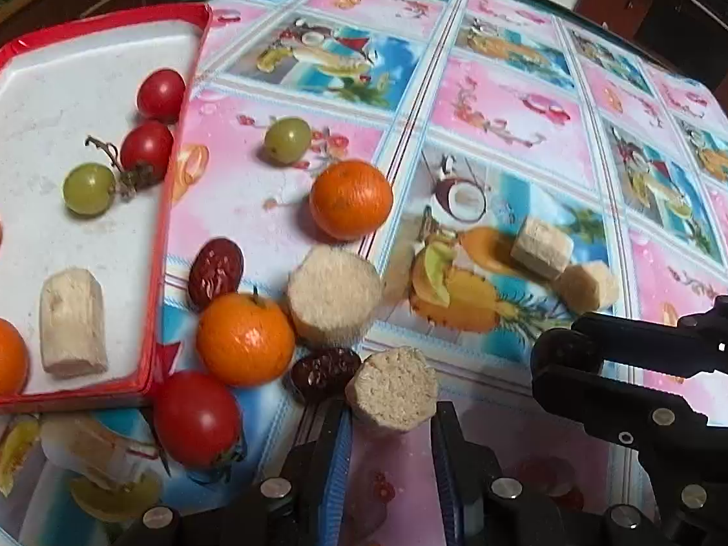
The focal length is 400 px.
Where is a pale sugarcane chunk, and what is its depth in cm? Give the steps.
Position in the image: (393, 391)
Edges: (352, 411), (434, 372)
Size in the image = sqrt((434 - 352)**2 + (411 - 372)**2) = 91 px
Actual size ~ 2.7 cm
Distance = focal length * actual size / size in the image = 400 * 2.7 / 91 = 11.9 cm
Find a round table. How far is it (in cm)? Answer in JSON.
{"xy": [524, 86], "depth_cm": 28.6}
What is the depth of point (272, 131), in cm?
17.6
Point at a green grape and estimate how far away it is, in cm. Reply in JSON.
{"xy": [287, 140], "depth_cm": 17.8}
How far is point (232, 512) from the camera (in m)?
0.070
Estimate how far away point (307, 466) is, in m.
0.091
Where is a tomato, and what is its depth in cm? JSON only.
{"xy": [196, 419], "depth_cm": 10.6}
